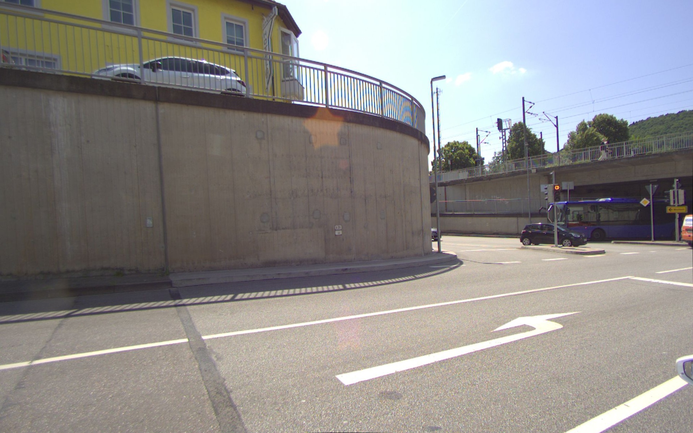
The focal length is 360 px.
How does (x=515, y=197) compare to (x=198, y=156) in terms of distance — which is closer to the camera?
(x=198, y=156)

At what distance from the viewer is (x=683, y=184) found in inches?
1524

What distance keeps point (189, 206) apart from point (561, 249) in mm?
16818

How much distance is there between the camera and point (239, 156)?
9.27 m

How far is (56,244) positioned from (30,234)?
1.54 ft

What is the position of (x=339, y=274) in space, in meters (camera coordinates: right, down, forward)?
(-0.26, 1.39, 9.31)

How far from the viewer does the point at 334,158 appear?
35.5ft

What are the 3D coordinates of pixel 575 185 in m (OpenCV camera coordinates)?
(23.59, -3.39, 37.13)

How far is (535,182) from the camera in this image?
1395 inches

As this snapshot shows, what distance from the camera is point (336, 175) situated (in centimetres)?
1090

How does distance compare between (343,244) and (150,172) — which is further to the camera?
(343,244)

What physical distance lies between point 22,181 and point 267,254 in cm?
526

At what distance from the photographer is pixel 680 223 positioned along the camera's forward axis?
20107 millimetres

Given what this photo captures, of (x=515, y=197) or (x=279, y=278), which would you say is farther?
(x=515, y=197)

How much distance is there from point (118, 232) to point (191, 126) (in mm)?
2873

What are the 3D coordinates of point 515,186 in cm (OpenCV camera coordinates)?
(1730, -330, 3692)

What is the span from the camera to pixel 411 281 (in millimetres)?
8344

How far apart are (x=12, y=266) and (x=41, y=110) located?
120 inches

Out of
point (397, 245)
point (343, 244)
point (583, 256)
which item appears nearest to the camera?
point (343, 244)

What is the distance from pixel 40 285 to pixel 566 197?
117ft

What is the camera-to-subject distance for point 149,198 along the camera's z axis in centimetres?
818

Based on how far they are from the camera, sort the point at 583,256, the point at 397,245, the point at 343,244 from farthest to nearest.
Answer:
the point at 583,256 → the point at 397,245 → the point at 343,244

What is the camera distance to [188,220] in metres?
8.61
